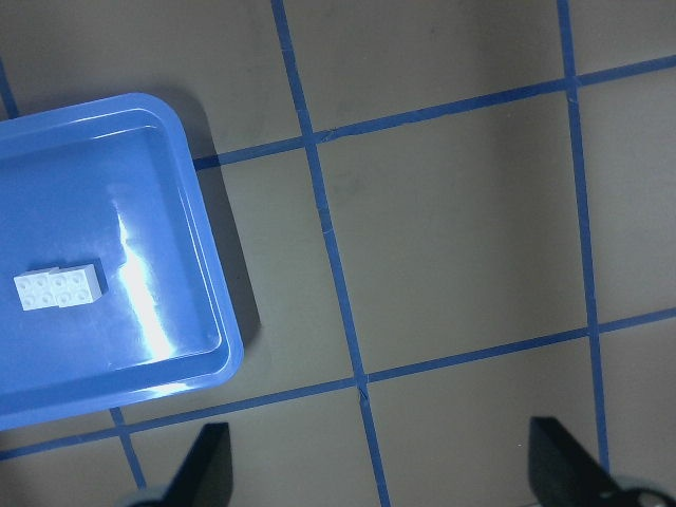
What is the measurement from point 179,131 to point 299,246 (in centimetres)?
14.4

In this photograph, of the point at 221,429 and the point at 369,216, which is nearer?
the point at 221,429

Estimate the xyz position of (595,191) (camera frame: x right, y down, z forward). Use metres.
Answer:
(0.238, -0.058, 0.458)

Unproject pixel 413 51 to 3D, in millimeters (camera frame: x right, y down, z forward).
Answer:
(63, -174, 422)

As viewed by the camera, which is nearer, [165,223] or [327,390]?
[165,223]

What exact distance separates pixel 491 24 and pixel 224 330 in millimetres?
353

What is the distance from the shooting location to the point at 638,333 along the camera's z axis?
493mm

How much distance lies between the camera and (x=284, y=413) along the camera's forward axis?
1.636 ft

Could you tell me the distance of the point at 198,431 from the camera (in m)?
0.500

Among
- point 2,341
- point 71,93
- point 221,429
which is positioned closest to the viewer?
point 221,429

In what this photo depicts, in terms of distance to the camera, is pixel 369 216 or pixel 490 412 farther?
pixel 490 412

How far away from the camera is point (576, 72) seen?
1.417ft

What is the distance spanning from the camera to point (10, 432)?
0.494m

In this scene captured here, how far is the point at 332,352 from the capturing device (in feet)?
1.591

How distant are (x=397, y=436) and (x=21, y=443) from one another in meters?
0.384

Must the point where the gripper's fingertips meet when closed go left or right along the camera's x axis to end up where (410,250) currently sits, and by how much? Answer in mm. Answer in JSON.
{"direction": "right", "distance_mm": 55}

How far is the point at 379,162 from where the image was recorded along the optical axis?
1.455 feet

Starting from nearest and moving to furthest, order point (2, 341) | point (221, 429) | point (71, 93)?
1. point (221, 429)
2. point (71, 93)
3. point (2, 341)

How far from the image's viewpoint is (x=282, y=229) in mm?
454

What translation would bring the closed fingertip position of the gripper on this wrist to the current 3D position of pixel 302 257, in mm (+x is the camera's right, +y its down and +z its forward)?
(-47, -54, 301)

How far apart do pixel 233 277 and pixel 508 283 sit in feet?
0.864

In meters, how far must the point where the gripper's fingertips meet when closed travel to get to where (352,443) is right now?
0.376

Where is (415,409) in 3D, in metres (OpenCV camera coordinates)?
(0.077, 0.160, 0.503)

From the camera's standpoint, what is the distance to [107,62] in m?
0.415

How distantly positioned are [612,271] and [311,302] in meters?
0.294

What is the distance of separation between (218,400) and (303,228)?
19.6cm

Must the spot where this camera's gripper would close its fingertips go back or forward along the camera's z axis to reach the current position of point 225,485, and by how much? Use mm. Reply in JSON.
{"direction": "back", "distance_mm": 22}
